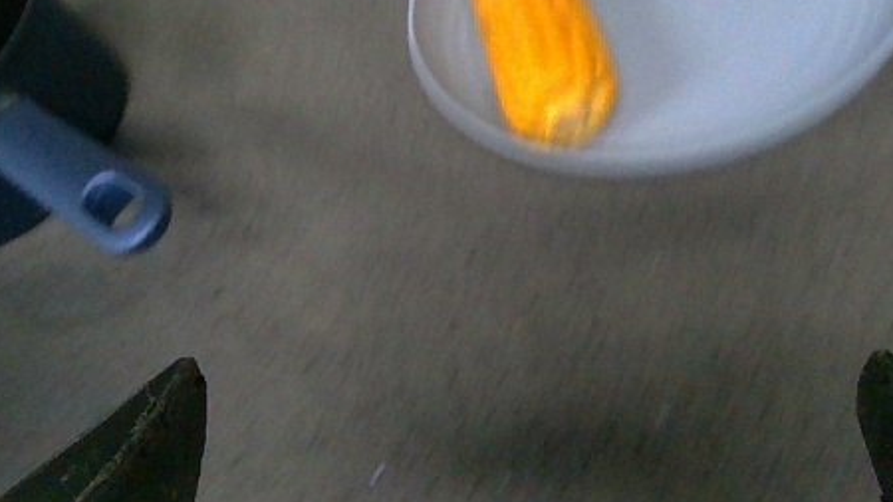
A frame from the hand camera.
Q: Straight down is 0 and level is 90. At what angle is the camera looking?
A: 35°
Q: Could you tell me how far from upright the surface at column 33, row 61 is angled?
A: 4°
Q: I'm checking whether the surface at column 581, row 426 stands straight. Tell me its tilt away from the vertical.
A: 90°
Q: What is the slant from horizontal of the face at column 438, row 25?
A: 33°
